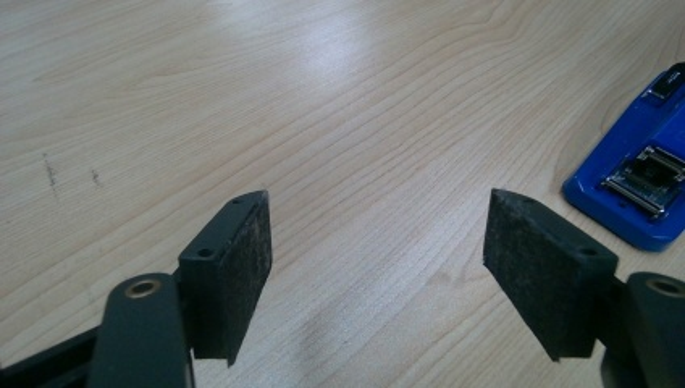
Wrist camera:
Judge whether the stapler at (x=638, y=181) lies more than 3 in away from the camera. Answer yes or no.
yes
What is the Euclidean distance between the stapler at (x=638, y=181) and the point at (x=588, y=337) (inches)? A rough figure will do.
5 in
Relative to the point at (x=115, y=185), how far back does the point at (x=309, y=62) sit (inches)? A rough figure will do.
2 in
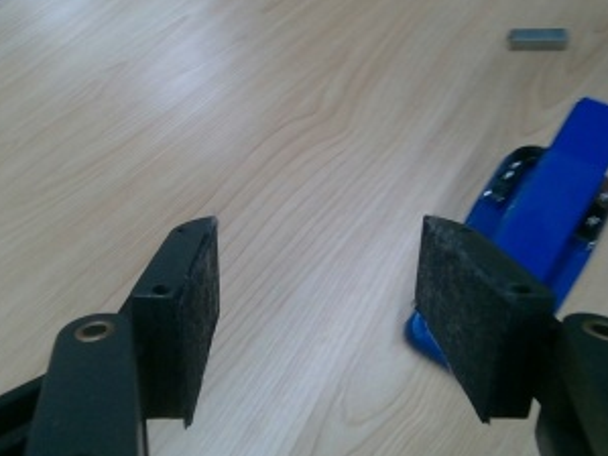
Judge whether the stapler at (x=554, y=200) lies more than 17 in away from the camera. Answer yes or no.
no
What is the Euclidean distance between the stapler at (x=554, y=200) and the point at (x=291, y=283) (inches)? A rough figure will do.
5 in
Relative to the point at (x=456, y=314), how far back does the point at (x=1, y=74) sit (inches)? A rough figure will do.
9 in
